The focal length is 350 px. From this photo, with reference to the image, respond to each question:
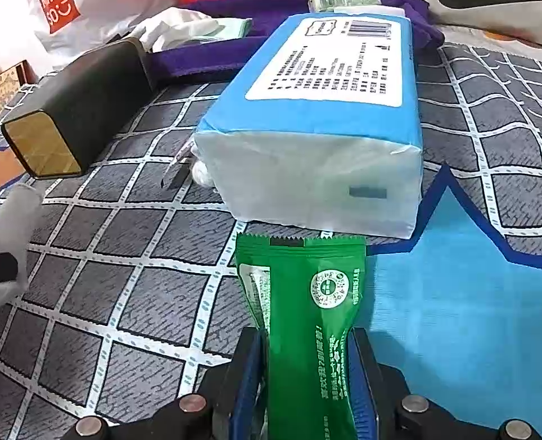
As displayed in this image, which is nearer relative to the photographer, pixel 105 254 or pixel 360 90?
pixel 360 90

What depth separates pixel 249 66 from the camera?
16.1 cm

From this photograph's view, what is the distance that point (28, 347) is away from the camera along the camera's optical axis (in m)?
0.140

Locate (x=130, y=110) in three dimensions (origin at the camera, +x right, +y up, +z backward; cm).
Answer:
(-12.0, 9.4, -26.7)

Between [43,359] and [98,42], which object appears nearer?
[43,359]

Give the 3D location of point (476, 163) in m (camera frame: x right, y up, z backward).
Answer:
(0.113, 0.034, -0.167)

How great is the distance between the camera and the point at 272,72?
0.150 metres

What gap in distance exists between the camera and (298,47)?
0.168 m

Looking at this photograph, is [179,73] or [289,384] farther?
[179,73]

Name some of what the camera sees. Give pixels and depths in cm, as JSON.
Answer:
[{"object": "green sachet", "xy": [314, 374], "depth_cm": 10.3}]

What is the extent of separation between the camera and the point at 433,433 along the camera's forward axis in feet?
0.187

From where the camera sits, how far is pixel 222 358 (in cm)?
12.3

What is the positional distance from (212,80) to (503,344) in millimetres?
285

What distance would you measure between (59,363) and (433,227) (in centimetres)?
18.7

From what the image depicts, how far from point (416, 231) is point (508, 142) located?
3.75 inches

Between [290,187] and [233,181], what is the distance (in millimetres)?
25

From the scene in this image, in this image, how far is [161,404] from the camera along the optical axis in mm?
115

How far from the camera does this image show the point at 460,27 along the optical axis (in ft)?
1.115
